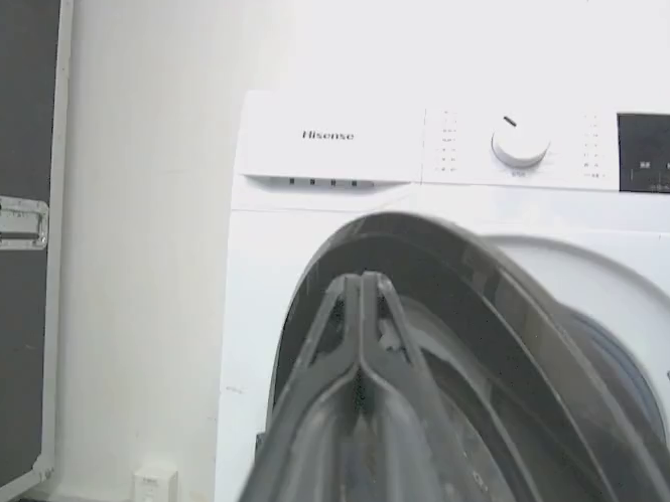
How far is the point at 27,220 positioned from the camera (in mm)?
1038

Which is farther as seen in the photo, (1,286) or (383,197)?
(1,286)

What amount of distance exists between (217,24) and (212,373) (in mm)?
783

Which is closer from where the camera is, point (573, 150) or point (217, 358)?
point (573, 150)

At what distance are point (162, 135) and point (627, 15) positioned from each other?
1.023m

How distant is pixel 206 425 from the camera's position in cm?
113.3

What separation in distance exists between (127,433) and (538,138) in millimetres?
1120

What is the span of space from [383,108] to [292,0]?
706 millimetres

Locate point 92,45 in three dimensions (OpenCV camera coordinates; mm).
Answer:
(-566, -479, 1184)

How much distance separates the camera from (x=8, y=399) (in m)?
1.029

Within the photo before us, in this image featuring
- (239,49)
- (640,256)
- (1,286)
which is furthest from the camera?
(239,49)

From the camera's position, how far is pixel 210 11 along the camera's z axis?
1.123 m

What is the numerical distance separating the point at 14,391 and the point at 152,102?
27.00 inches

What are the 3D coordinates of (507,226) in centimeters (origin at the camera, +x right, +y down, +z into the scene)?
(17.0, -2.4, 47.7)

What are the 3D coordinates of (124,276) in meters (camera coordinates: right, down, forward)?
(-0.487, 0.059, 1.173)

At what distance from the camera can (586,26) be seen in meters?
0.960

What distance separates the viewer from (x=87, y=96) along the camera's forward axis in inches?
46.82

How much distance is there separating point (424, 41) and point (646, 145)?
0.668 m

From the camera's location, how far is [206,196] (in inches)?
44.52

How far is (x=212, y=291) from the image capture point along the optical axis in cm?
112.8

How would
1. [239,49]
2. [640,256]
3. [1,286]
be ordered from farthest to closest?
[239,49]
[1,286]
[640,256]

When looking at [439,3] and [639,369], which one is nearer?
[639,369]

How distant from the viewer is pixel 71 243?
1.201 metres
